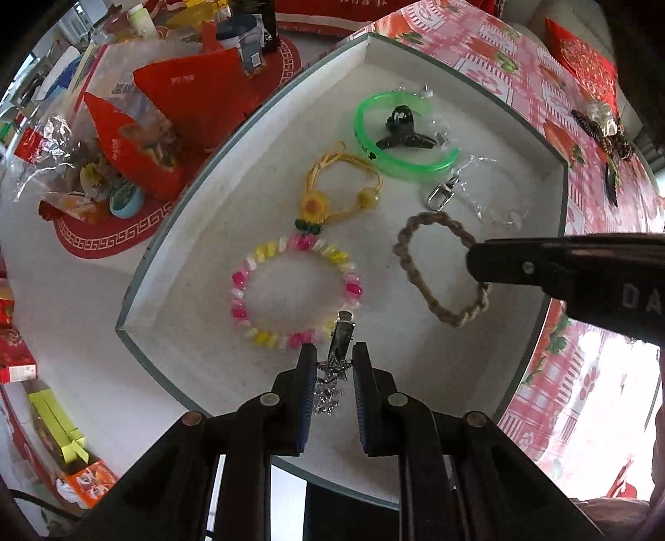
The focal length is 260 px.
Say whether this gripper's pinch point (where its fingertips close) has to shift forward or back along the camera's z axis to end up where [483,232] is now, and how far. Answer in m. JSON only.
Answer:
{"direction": "forward", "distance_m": 0.023}

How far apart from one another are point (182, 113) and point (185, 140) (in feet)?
0.214

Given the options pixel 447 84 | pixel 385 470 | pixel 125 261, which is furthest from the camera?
pixel 125 261

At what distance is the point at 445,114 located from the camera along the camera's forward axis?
0.540 feet

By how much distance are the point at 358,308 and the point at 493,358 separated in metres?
0.098

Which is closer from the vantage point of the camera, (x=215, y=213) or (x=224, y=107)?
(x=215, y=213)

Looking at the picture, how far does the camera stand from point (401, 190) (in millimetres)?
152

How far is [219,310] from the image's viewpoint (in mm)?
139

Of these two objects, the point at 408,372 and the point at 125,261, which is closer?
the point at 408,372

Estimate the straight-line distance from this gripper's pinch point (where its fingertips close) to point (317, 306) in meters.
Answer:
0.026

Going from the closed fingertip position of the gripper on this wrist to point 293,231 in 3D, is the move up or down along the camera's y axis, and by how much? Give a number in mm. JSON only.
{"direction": "up", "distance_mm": 66}

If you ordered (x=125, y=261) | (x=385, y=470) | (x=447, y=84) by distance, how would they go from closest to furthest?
(x=385, y=470)
(x=447, y=84)
(x=125, y=261)

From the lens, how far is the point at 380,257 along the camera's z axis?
0.478 feet

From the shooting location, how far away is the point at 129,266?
0.401 meters

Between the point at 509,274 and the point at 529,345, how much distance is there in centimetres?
6.1

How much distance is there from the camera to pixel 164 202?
0.354 metres

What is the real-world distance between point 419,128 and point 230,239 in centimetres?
15.5

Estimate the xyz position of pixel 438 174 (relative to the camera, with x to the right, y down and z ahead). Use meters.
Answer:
(0.070, -0.075, 0.155)

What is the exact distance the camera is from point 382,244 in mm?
147

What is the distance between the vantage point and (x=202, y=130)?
11.66 inches

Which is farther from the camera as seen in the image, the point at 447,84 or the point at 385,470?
the point at 447,84

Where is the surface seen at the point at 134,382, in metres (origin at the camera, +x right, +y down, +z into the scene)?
(-0.631, 0.308, 0.581)

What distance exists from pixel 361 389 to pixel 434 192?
0.131 meters

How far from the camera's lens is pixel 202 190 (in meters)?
0.123

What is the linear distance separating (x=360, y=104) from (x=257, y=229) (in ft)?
0.366

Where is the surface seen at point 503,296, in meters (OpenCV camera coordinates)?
(0.115, 0.009, 0.149)

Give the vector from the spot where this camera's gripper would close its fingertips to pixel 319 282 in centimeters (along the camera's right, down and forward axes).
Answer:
(-0.8, -3.6, 1.1)
